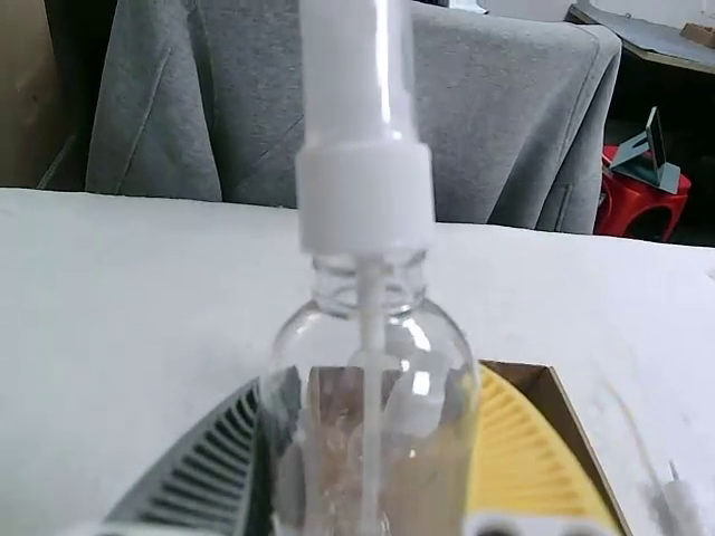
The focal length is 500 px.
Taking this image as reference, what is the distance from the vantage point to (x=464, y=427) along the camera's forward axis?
84 millimetres

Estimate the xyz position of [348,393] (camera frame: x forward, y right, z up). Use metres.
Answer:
(0.084, -0.003, -0.021)

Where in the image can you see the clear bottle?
(369,356)

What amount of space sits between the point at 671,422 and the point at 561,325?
0.320 feet

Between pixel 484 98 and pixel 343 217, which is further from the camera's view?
pixel 484 98

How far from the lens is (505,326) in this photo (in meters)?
0.391

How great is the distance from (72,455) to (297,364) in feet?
0.816

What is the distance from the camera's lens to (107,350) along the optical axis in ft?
1.067

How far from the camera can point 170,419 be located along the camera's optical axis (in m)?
0.296

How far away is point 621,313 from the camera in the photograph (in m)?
0.416

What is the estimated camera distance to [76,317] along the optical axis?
0.342 meters

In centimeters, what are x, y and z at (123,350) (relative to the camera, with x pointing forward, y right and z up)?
(32.7, -15.5, -5.4)

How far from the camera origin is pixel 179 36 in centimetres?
44.5

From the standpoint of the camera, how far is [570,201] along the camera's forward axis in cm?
59.7

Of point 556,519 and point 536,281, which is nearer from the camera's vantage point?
point 556,519

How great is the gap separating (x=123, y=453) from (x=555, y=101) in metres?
0.489

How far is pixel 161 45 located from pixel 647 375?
1.561ft

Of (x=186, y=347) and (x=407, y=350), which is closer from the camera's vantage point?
(x=407, y=350)
